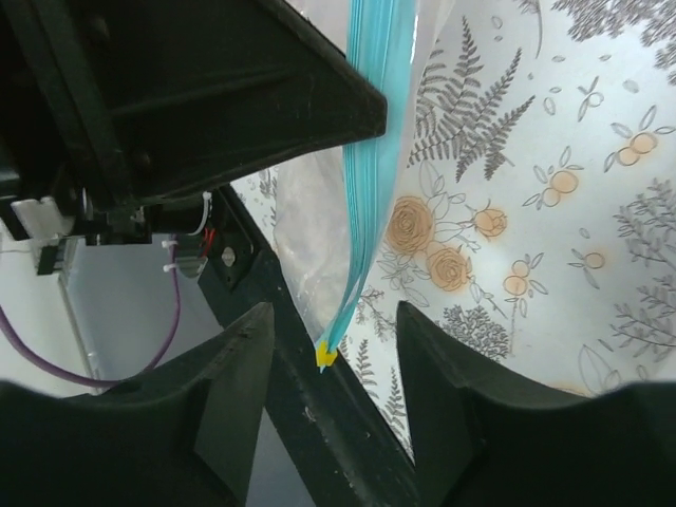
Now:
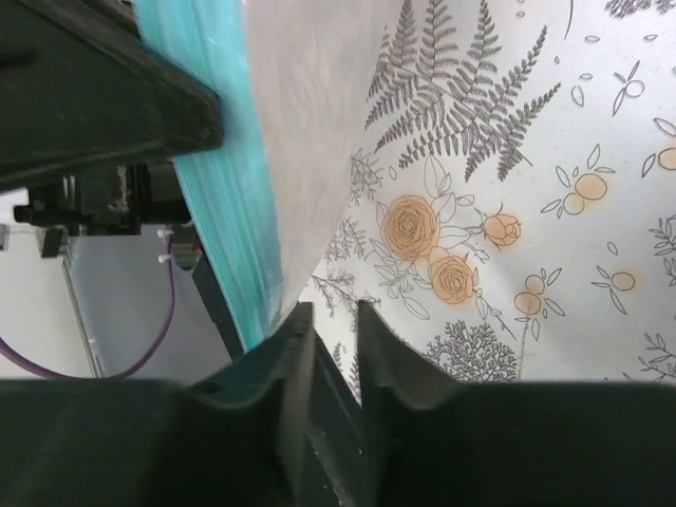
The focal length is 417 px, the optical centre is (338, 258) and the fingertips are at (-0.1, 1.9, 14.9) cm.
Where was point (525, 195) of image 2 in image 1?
[509, 192]
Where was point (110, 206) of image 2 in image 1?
[131, 217]
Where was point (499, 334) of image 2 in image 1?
[491, 314]
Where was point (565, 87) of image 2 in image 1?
[538, 98]
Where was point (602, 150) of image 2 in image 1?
[572, 151]
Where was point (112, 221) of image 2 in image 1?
[128, 230]
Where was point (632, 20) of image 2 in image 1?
[590, 43]
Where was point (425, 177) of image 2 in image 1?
[420, 180]
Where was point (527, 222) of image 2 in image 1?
[512, 214]
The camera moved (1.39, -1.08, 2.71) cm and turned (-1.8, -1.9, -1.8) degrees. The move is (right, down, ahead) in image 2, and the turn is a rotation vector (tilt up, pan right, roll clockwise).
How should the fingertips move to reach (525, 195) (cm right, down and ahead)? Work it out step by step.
In image 1: (509, 192)
Lens distortion: small
Without the rotation = (509, 192) rotated by (1.8, 1.9, 1.8) degrees = (529, 183)
Parallax in y = 183 − 195 = -12 px
Pixels from centre = 183 − 258 = -75 px
Depth = (focal length × move down − pixels from centre × move ahead) ÷ parallax = (417 × (-1.08) − (-75) × 2.71) ÷ (-12) = (-450.36 − (-203.25)) ÷ (-12) = -247.11 ÷ (-12) = 20.6 cm
Right of the camera = (x − centre x) × depth ÷ focal length = (525 − 338) × 20.6 ÷ 417 = 9.2 cm
Down from the camera = (y − centre y) × depth ÷ focal length = (195 − 258) × 20.6 ÷ 417 = -3.1 cm
From the fingertips = (right, down, depth) − fingertips = (9.2, -3.1, 20.6) − (-0.1, 1.9, 14.9) = (9.3, -5.0, 5.7) cm
Would closing now pinch that exact spot? no
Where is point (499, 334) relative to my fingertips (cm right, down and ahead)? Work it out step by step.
In image 1: (491, 314)
Lens distortion: small
Without the rotation = (491, 314) rotated by (1.8, 1.9, 1.8) degrees = (505, 306)
Parallax in y = 306 − 334 = -28 px
Pixels from centre = 306 − 258 = 48 px
Depth = (focal length × move down − pixels from centre × move ahead) ÷ parallax = (417 × (-1.08) − 48 × 2.71) ÷ (-28) = (-450.36 − 130.08) ÷ (-28) = -580.44 ÷ (-28) = 20.7 cm
Right of the camera = (x − centre x) × depth ÷ focal length = (499 − 338) × 20.7 ÷ 417 = 8.0 cm
Down from the camera = (y − centre y) × depth ÷ focal length = (334 − 258) × 20.7 ÷ 417 = 3.8 cm
From the fingertips = (right, down, depth) − fingertips = (8.0, 3.8, 20.7) − (-0.1, 1.9, 14.9) = (8.1, 1.9, 5.8) cm
Would closing now pinch that exact spot? no
